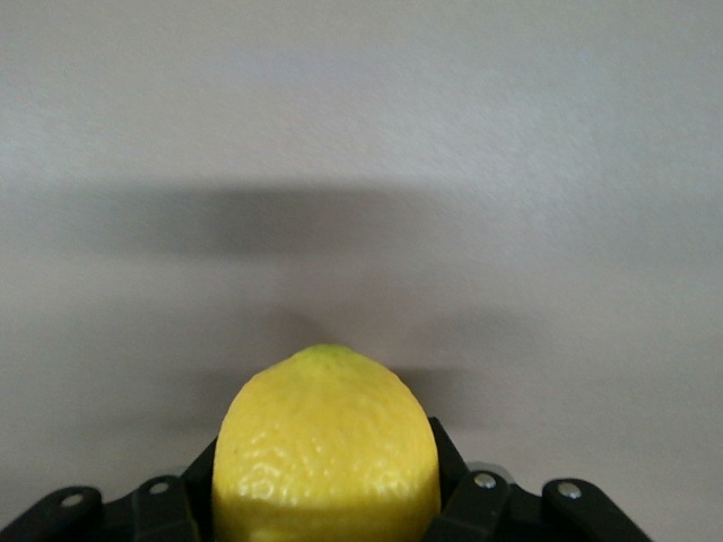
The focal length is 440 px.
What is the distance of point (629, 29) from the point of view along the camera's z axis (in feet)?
0.511

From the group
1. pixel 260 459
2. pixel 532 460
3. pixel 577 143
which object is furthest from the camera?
pixel 532 460

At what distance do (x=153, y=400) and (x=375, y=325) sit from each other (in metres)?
0.108

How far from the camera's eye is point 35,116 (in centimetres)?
17.2

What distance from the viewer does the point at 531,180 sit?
168mm

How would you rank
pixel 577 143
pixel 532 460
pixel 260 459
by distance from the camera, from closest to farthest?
pixel 260 459 → pixel 577 143 → pixel 532 460

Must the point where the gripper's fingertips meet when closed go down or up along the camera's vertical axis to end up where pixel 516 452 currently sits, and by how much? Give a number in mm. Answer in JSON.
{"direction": "down", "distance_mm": 20}

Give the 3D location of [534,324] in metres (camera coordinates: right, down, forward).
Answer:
(0.071, 0.022, 0.181)

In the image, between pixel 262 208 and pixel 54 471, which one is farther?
pixel 54 471

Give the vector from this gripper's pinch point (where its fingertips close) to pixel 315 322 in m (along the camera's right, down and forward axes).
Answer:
(-0.010, -0.039, 0.021)

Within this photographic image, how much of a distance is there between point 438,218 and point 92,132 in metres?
0.142

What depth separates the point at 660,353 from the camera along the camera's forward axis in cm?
18.1

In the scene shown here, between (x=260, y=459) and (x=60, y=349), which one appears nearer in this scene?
(x=260, y=459)

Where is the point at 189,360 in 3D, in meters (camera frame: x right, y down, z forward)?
(-0.077, 0.039, 0.192)

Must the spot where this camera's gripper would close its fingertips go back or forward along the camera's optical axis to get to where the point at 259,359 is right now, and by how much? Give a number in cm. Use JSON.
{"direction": "forward", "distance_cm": 2.6}

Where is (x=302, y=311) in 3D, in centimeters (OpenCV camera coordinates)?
(-2.6, 1.6, 18.4)

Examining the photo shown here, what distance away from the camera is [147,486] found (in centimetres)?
10.9

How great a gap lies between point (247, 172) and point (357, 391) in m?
0.098

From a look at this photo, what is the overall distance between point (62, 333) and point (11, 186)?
2.57 inches

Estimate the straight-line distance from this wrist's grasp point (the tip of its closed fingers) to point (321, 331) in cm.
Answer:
4.2

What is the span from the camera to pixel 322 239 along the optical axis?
0.581 feet

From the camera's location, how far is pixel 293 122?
6.59 inches

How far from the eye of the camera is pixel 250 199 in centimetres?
17.5

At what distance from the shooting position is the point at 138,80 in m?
0.167

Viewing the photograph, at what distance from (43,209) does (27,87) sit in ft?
0.156

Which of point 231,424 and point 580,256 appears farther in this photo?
point 580,256

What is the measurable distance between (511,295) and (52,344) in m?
0.202
